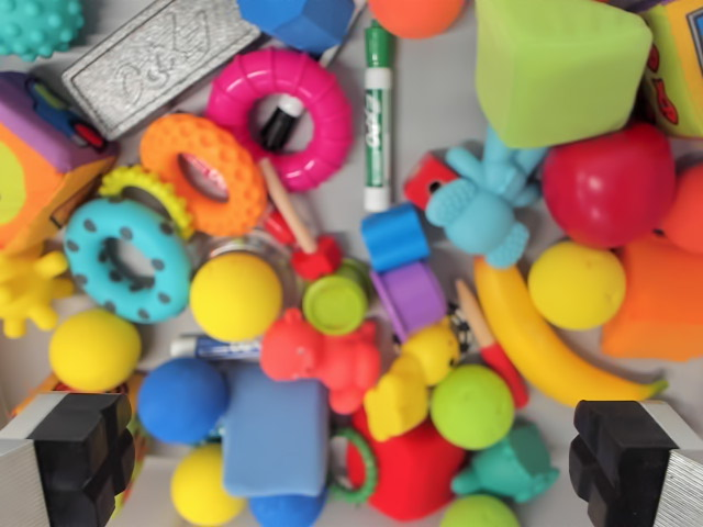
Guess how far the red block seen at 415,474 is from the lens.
Somewhere near 418 millimetres.
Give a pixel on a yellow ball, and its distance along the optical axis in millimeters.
236,296, 365 millimetres
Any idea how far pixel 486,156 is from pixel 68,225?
They're about 285 millimetres apart.
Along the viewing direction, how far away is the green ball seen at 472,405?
It's about 396 millimetres away.
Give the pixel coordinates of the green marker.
378,115
